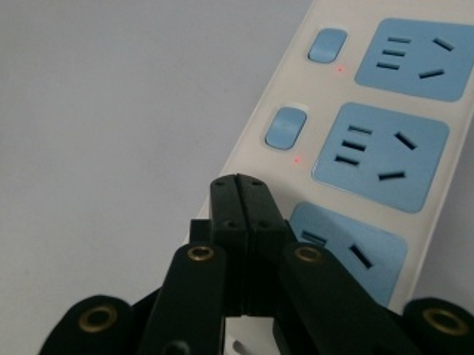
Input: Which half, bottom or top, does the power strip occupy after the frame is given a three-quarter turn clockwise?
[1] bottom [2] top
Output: [2]
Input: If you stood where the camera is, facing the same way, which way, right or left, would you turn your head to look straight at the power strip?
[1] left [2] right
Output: [2]
